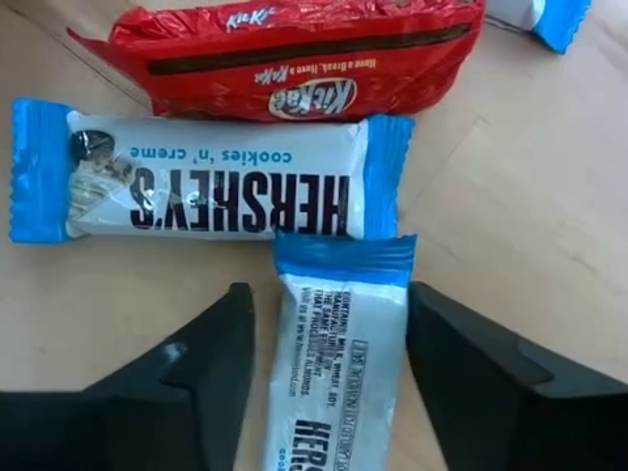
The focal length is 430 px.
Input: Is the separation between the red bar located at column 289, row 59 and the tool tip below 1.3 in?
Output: no
